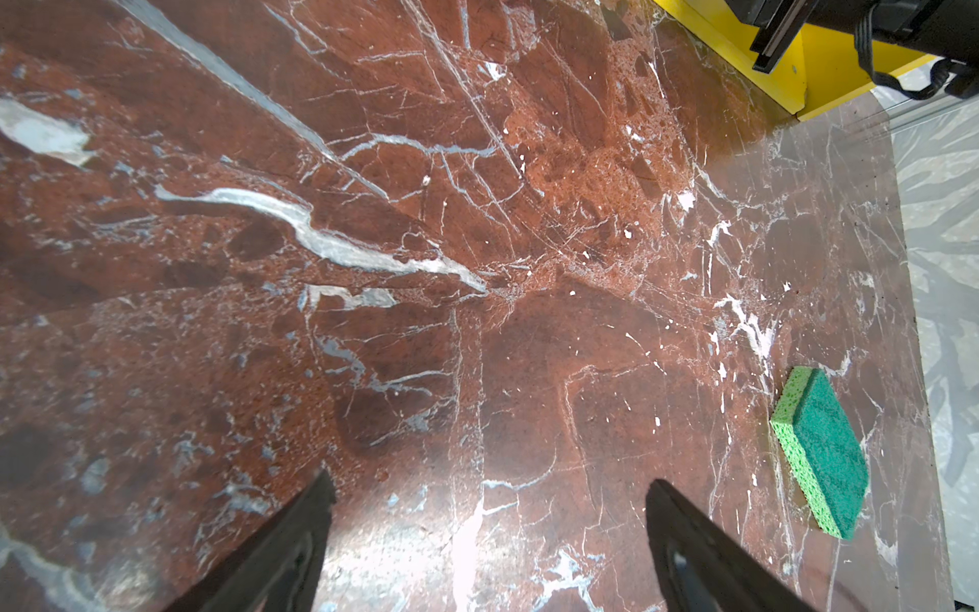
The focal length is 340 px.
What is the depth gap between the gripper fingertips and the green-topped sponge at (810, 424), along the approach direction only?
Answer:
Around 5.6 inches to go.
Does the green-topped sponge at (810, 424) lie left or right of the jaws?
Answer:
The green-topped sponge at (810, 424)? right.
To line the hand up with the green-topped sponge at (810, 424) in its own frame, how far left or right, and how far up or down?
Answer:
Move 10.3 inches right and 4.5 inches down.
